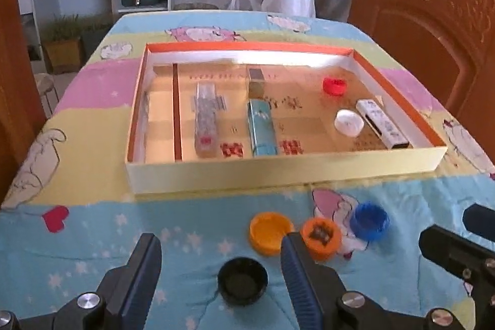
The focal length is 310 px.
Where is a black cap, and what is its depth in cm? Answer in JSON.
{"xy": [242, 281], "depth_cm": 17.7}
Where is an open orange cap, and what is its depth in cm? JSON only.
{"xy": [271, 232], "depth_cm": 20.9}
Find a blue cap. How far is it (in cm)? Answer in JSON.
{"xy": [370, 219], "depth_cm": 21.7}
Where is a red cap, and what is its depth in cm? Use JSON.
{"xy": [335, 86], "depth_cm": 34.5}
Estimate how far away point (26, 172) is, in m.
0.234
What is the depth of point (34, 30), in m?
1.546
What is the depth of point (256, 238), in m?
0.200
